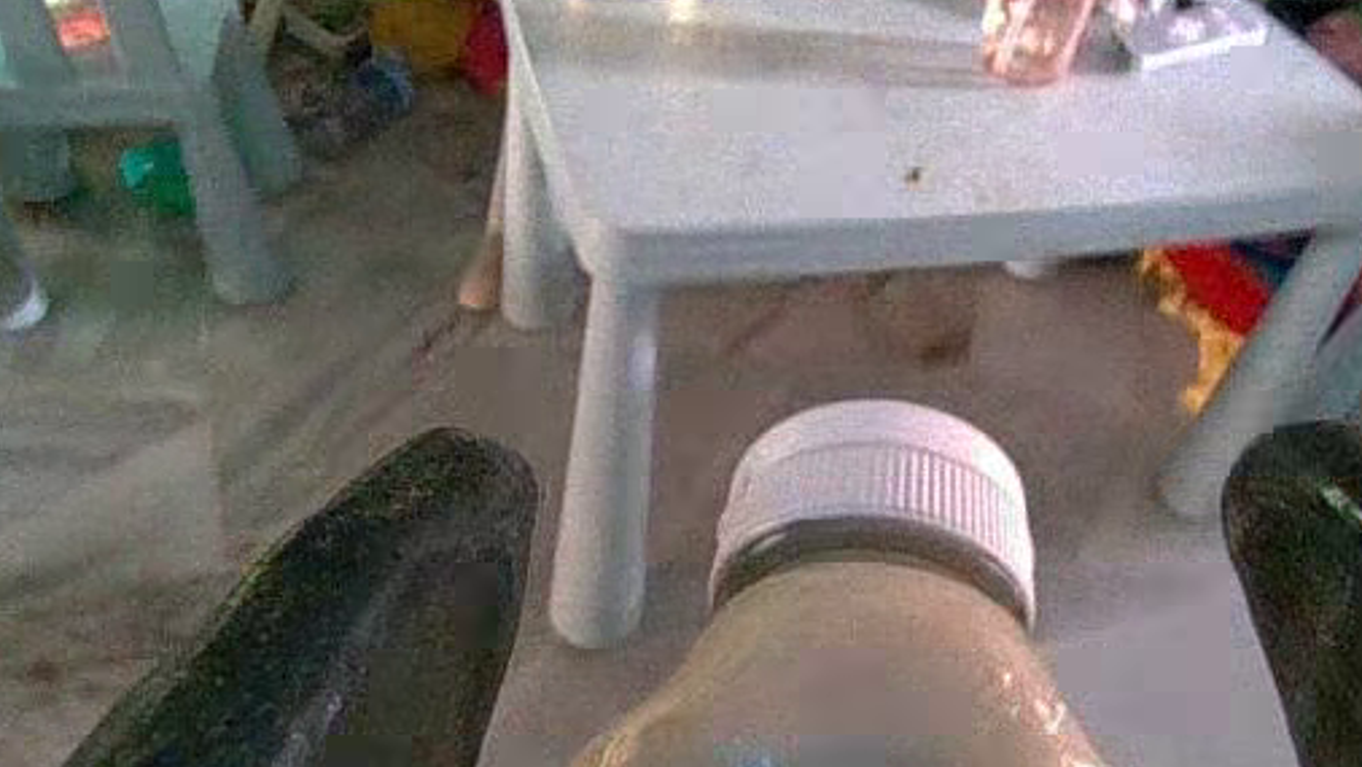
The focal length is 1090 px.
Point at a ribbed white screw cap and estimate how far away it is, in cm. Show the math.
Location: (897, 461)
Endpoints: (729, 492), (1027, 517)
Span in pixels = √((1027 - 729)² + (517 - 492)²) = 299 px
Actual span ≈ 3.8 cm
Depth = focal length · actual span / span in pixels = 1090 · 3.8 / 299 = 13.9 cm
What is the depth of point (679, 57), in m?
0.846
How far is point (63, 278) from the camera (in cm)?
121.7
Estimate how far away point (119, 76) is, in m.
1.026
